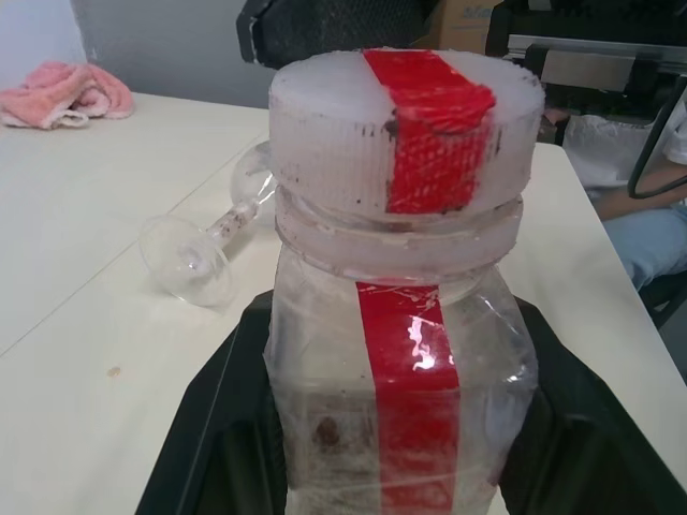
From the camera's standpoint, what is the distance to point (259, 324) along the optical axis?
0.071 metres

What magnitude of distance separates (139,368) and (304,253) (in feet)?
0.750

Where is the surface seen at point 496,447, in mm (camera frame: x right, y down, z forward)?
(22, 28, 63)

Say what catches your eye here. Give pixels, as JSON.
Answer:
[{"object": "wine glass", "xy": [209, 241]}]

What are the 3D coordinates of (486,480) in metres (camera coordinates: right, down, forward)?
(0.022, 0.034, 0.066)

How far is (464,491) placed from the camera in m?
0.066

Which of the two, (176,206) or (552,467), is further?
(176,206)

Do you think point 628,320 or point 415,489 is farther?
point 628,320

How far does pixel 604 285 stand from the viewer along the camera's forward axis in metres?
0.348

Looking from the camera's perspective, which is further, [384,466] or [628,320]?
[628,320]

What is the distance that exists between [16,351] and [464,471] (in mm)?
290

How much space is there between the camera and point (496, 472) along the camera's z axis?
0.067m

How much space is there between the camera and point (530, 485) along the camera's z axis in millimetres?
63

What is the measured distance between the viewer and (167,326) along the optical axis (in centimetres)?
27.9

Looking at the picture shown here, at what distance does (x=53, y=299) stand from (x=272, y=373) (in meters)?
0.302

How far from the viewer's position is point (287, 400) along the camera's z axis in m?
0.060

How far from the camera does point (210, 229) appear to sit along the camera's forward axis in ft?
1.113

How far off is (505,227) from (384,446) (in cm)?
3.5
